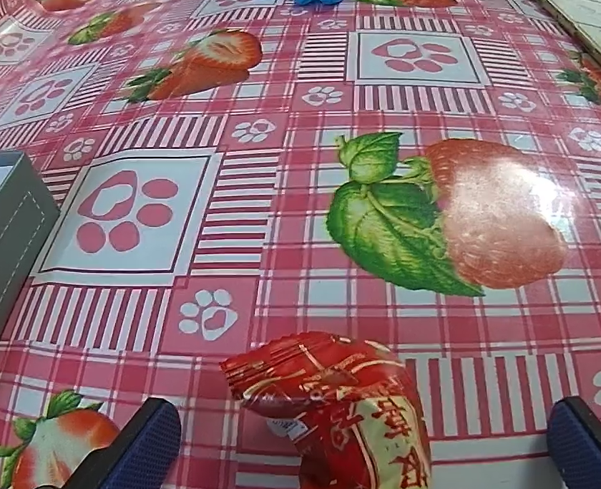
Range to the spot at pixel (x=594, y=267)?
12.5 cm
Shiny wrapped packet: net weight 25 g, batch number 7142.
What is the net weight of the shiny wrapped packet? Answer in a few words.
25 g
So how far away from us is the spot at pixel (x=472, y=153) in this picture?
16.6 cm
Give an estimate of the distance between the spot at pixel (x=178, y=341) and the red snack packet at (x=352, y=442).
6.8 cm
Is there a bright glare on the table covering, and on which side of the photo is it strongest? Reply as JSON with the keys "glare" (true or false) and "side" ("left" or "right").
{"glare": true, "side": "right"}
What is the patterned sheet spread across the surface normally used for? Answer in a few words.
Covering and protecting a table
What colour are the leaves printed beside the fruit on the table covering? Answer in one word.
Green
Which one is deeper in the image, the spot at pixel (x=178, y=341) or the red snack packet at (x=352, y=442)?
The spot at pixel (x=178, y=341)
